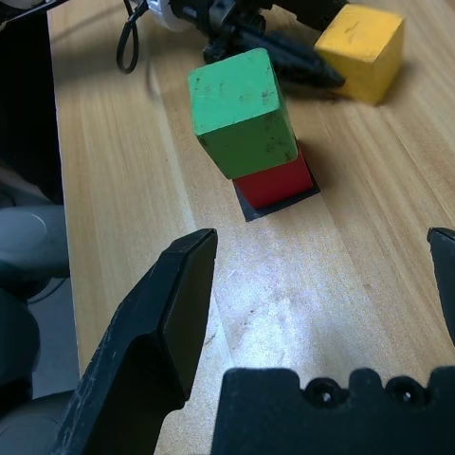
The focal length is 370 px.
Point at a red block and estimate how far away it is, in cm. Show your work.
Location: (266, 187)
Opposite edges: (246, 198), (305, 165)
Size in the image = √((305 − 246)² + (198 − 165)²) = 68 px
Physical size ≈ 3.9 cm
Depth = focal length × physical size / size in the image = 370 × 3.9 / 68 = 21.2 cm
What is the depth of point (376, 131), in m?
0.23
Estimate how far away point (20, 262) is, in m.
0.42
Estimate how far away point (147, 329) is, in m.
0.08
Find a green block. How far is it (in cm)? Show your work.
Location: (242, 123)
Opposite edges: (221, 61), (257, 170)
Size in the image = √((257 − 221)² + (170 − 61)²) = 115 px
Physical size ≈ 5.3 cm
Depth = focal length × physical size / size in the image = 370 × 5.3 / 115 = 17.1 cm
